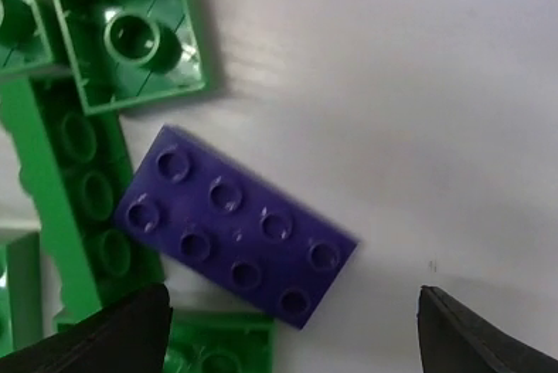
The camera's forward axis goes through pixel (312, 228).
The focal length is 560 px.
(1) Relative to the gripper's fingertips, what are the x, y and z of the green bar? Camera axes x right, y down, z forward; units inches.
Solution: (-2.1, -1.1, -0.4)
